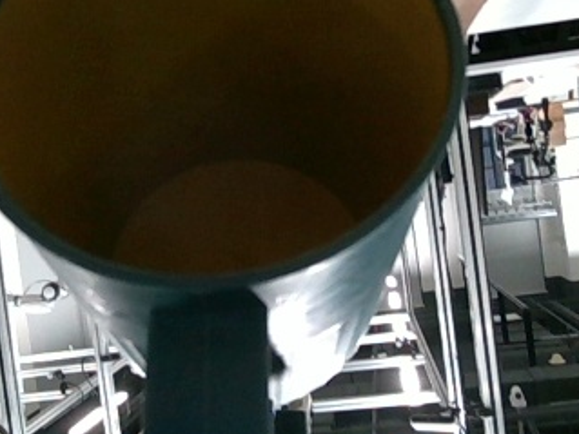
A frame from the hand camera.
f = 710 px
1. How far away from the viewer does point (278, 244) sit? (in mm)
That's 190 mm.
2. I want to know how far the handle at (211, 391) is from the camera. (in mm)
Close to 101 mm.
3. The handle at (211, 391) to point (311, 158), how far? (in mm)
About 104 mm apart.
